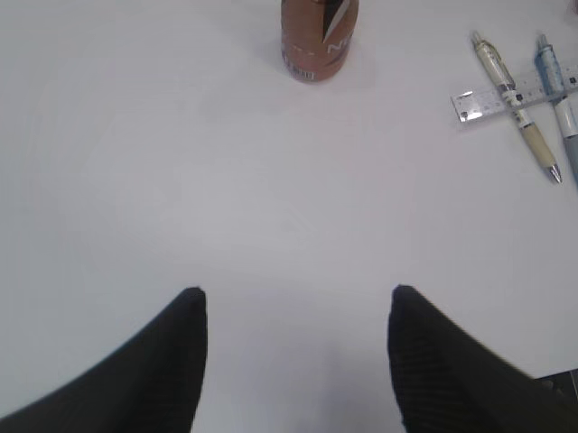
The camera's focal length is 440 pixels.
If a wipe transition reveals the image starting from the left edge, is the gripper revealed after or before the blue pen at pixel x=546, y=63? Before
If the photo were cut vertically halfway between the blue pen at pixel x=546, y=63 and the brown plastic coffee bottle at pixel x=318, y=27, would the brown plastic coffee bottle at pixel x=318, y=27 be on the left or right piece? Left
